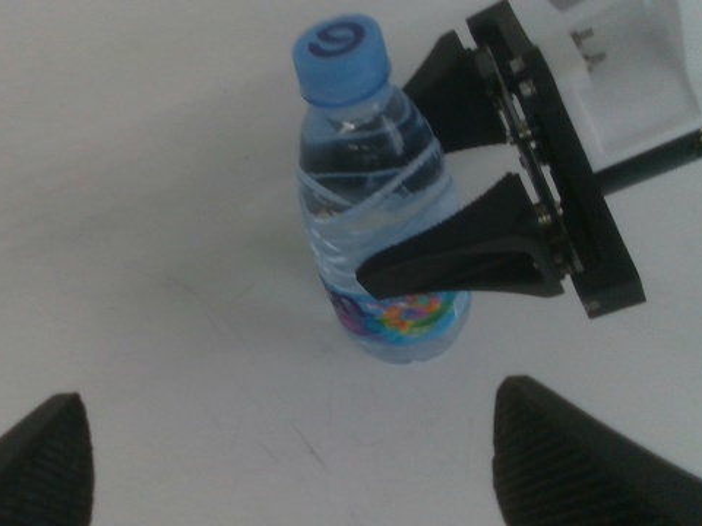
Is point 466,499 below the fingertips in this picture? yes
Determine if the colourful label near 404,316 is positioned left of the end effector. no
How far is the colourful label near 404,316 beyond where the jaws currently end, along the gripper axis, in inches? 5.7 in
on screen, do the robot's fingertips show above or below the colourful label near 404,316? below
